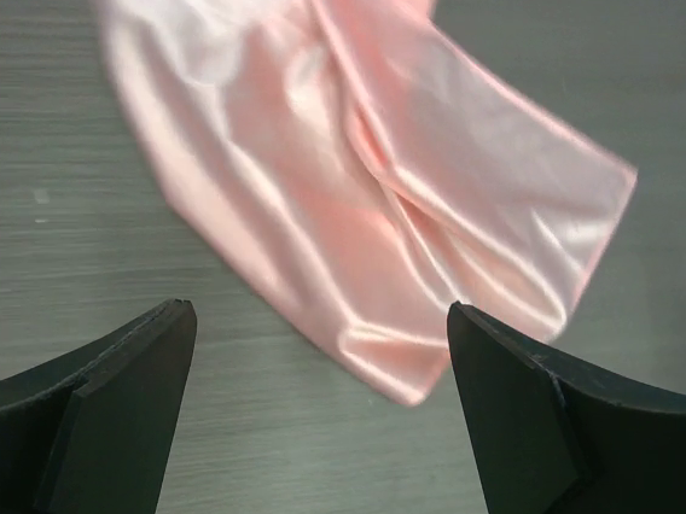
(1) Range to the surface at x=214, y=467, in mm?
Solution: Roughly 313 millimetres.
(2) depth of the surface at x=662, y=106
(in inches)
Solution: Roughly 17.7 inches.
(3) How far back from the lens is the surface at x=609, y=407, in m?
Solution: Roughly 0.071 metres.
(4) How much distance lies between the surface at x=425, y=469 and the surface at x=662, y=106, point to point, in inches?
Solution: Roughly 15.6 inches.
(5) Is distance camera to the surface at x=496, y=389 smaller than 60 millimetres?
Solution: No.
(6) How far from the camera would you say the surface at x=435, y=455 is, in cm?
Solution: Roughly 34.4 centimetres.
